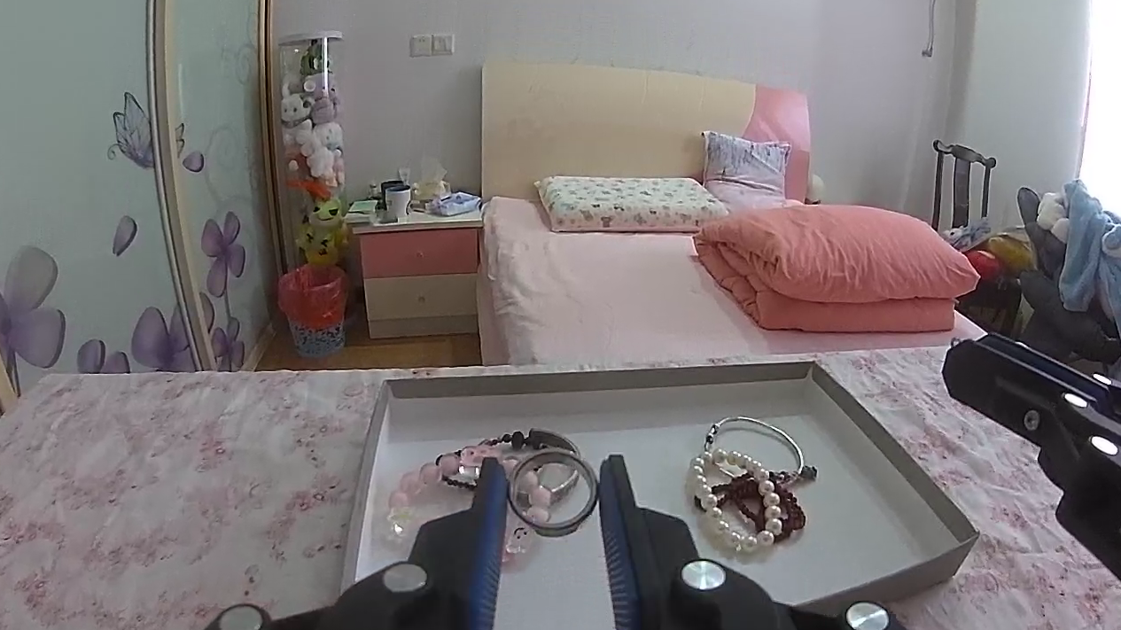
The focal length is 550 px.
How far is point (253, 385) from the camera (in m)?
0.396
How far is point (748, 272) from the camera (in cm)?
137.6
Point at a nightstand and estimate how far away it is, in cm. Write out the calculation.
Pixel: (420, 260)
Opposite edges: (415, 212), (421, 335)
Size in the image = sqrt((421 - 415)^2 + (335 - 212)^2) = 123 px
Physical size: about 47.0 cm
Depth = focal length * physical size / size in the image = 550 * 47.0 / 123 = 210.2 cm
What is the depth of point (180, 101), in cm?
116.3
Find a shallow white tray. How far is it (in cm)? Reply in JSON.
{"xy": [883, 532], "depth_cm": 27.4}
